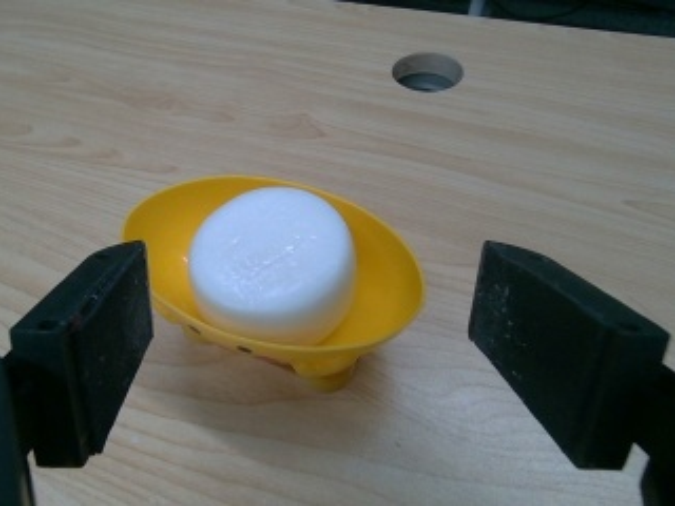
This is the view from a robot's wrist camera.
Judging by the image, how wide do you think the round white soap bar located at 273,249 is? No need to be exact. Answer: 6 centimetres
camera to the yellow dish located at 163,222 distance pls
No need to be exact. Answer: 21 centimetres
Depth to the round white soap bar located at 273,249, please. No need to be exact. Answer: 17 centimetres
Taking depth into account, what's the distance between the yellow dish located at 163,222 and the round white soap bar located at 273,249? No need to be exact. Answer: 6 centimetres
